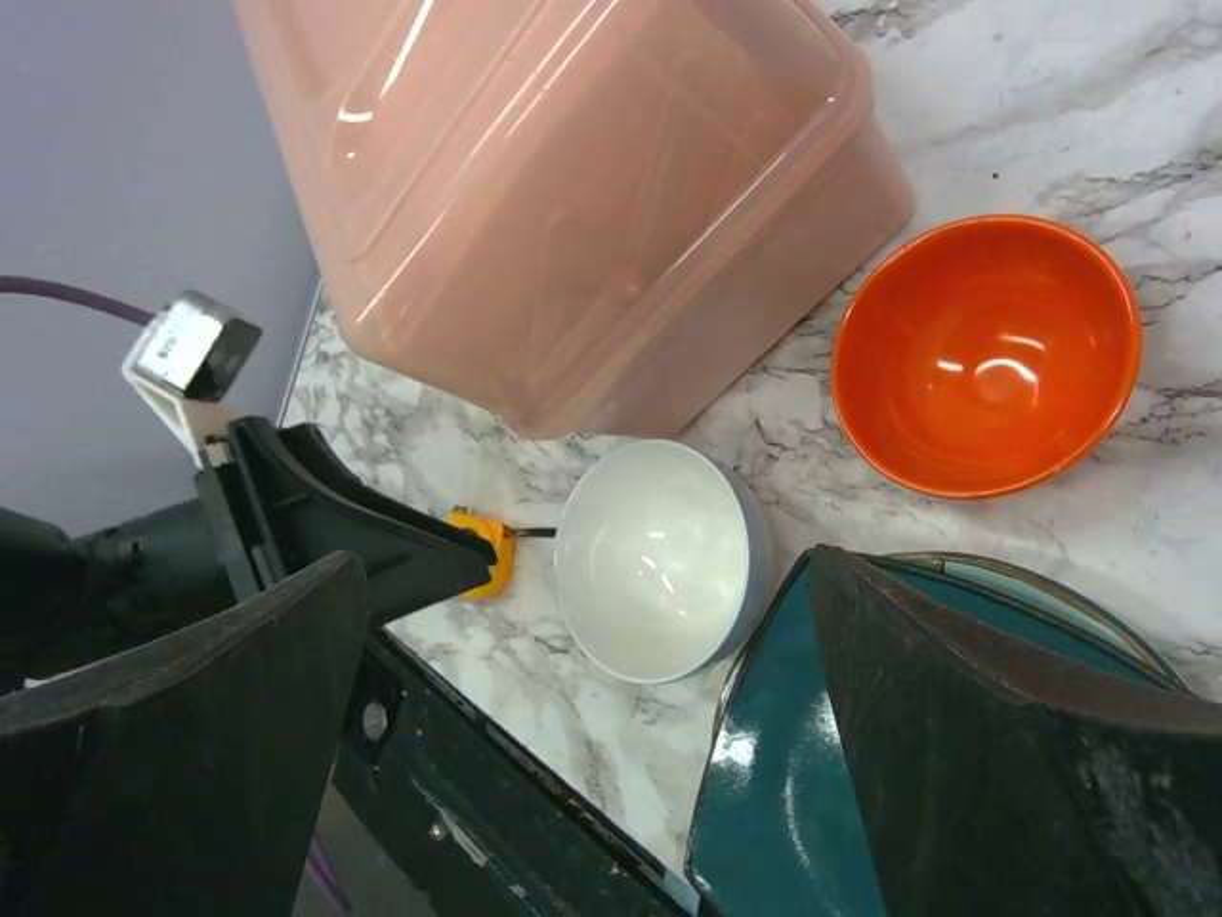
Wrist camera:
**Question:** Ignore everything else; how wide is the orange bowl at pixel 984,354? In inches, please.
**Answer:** 4.3 in wide.

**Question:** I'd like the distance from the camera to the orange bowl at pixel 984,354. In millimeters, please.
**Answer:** Its depth is about 313 mm.

